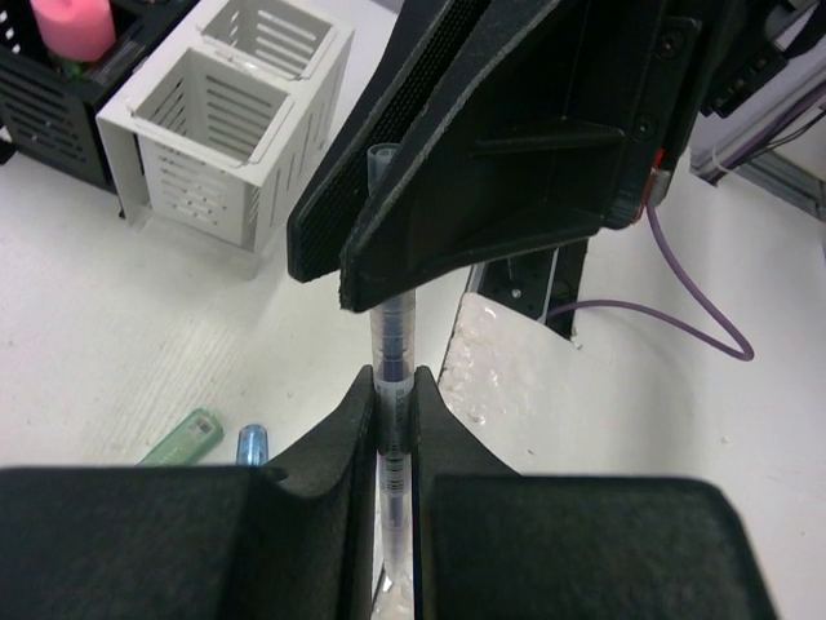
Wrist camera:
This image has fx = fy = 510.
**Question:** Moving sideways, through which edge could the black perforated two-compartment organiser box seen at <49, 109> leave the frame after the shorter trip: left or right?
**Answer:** left

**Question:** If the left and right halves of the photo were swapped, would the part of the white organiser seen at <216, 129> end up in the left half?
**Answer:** no

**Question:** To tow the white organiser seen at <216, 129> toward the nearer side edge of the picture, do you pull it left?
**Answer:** yes

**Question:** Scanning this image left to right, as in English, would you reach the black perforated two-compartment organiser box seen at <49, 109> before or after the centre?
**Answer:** before

